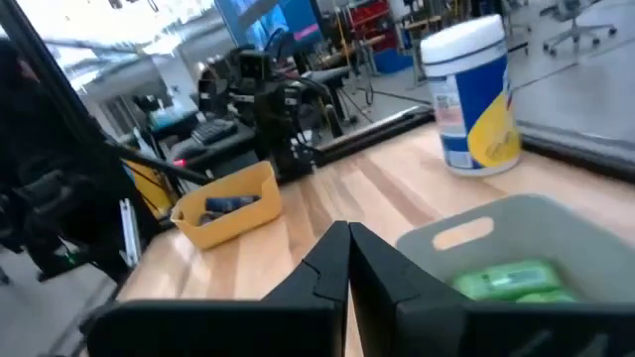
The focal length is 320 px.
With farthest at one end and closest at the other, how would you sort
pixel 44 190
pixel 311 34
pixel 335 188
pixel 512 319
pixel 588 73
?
pixel 588 73 > pixel 311 34 > pixel 44 190 > pixel 335 188 > pixel 512 319

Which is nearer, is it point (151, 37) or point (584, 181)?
point (584, 181)

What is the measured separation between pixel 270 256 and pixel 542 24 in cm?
619.8

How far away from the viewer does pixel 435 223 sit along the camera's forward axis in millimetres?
313

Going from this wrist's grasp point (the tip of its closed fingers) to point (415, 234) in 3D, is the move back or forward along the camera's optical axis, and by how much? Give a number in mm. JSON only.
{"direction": "forward", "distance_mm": 206}

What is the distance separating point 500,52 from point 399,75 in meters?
5.994

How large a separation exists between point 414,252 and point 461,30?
0.985 ft

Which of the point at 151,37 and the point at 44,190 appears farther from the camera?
the point at 151,37

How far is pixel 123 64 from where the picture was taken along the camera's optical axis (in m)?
4.736

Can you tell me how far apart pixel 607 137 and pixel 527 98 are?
1.174 m

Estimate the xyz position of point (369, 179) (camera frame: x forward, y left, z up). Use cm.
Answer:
(62.2, -9.7, 0.2)

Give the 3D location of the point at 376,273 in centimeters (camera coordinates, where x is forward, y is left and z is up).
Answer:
(7.1, -1.3, -2.0)

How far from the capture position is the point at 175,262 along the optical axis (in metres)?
0.603

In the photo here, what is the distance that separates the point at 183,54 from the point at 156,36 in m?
0.426

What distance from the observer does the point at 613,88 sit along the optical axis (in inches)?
103.99

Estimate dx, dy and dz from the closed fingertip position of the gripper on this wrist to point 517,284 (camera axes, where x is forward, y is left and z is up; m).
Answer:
(0.164, -0.158, -0.070)

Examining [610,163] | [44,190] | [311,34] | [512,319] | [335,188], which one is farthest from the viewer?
[311,34]

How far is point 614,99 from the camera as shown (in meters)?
2.482

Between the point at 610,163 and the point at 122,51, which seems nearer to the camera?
the point at 610,163

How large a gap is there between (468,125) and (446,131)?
3.6 centimetres

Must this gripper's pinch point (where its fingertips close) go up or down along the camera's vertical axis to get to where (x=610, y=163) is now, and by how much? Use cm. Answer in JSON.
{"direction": "up", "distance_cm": 4.0}

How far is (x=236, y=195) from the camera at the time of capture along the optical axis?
706 mm

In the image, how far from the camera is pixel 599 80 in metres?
2.872

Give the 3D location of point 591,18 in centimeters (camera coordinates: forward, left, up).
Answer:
(422.8, -358.9, 214.2)

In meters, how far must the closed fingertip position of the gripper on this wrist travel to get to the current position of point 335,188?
0.535

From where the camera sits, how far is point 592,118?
2332 mm

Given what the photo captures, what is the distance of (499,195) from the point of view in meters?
0.433
